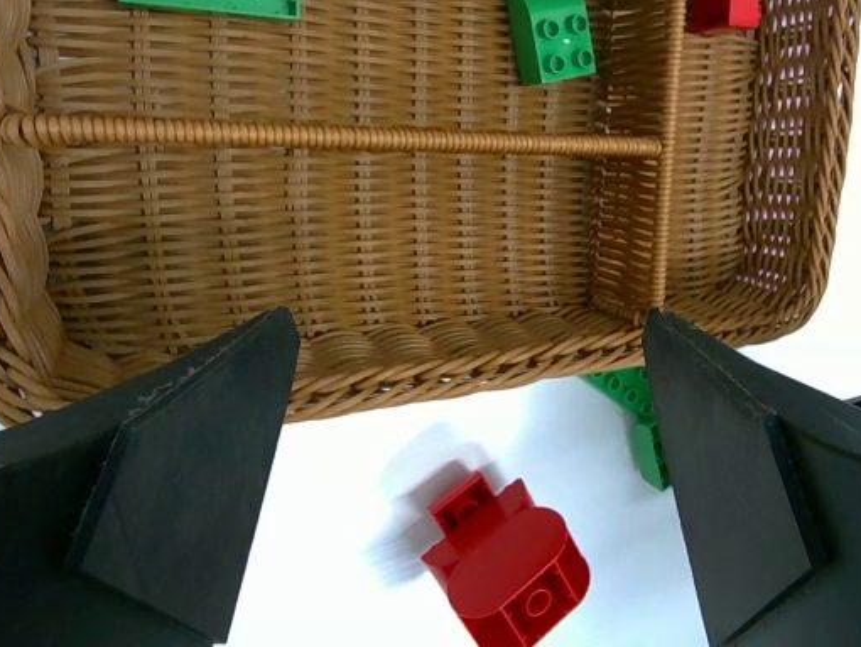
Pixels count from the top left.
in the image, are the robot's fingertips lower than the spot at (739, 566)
No.
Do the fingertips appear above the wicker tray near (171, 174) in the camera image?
No.
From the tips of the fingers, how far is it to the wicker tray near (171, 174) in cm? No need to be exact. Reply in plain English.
Looks like 17 cm.
